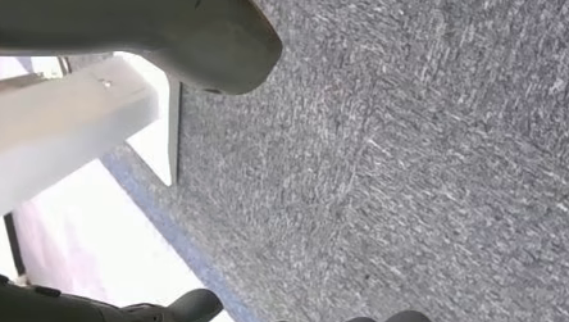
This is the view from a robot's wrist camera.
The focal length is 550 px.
I need to know: is the point at (418, 77) nearer the camera than the point at (550, 162) is? Reply YES or NO. NO
Kindly provide the distance between the point at (550, 162) and the point at (459, 27). Round it. Around 0.17 meters.
Which object has the greater depth, the point at (459, 27) or the point at (299, 298)? I'd go with the point at (299, 298).
How far back from the point at (441, 40) is the point at (206, 264) along the optical axis? Round it. The point at (206, 264) sits 0.65 meters further back.
Need depth of the point at (372, 139) from the camera. Round it. 0.76 meters, roughly.
Judging from the image, how far is the point at (372, 139) from the point at (206, 264)? Round it. ~0.66 meters
